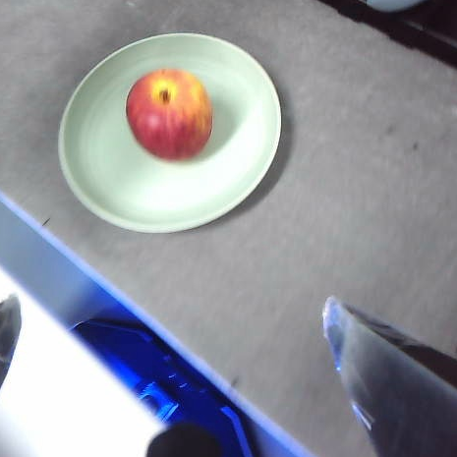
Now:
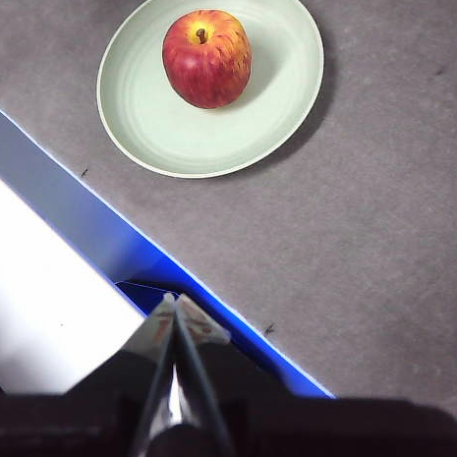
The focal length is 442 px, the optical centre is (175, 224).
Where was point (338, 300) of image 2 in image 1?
[301, 353]
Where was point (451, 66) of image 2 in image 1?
[398, 126]
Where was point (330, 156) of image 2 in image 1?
[290, 210]
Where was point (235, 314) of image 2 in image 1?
[200, 369]
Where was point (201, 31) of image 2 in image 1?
[165, 92]
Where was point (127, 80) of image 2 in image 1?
[90, 130]
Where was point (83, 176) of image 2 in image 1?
[44, 226]
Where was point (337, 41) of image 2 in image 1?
[293, 100]
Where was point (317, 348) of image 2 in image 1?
[283, 403]
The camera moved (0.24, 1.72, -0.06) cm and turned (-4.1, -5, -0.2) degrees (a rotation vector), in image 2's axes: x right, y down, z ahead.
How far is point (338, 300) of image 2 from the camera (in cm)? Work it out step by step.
Same point in image 1: (301, 353)
Lens distortion: small
With the camera's turn undone = (301, 353) rotated by (4.1, 5, 0.2) degrees = (341, 323)
Parallax in y = 323 - 300 = 23 px
Pixels from centre = 323 - 224 = 99 px
Depth = (focal length * move down - pixels from centre * move ahead) / parallax = (442 * 1.72 - 99 * (-0.06)) / 23 = (760.24 - (-5.94)) / 23 = 766.18 / 23 = 33.3 cm
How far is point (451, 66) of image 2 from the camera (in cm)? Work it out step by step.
Same point in image 1: (398, 126)
Lens distortion: small
With the camera's turn undone = (398, 126) rotated by (4.1, 5, 0.2) degrees = (454, 87)
Parallax in y = 87 - 66 = 21 px
Pixels from centre = 87 - 224 = -137 px
Depth = (focal length * move down - pixels from centre * move ahead) / parallax = (442 * 1.72 - (-137) * (-0.06)) / 21 = (760.24 - 8.22) / 21 = 752.02 / 21 = 35.8 cm
